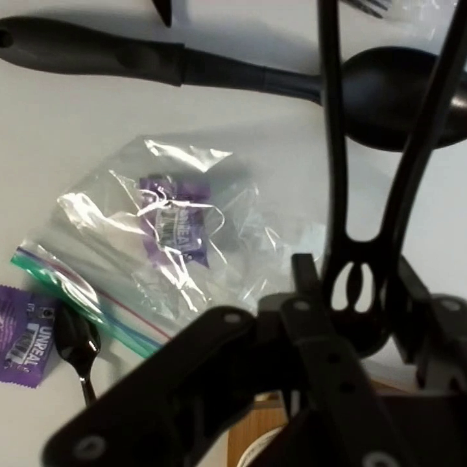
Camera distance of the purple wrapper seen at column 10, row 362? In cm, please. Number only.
32.3
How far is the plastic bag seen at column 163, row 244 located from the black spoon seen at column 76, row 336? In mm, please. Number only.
89
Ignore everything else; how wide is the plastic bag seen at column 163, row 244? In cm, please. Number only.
14.6
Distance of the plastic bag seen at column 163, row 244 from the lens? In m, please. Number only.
0.310
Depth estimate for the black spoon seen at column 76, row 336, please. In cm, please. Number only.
32.3
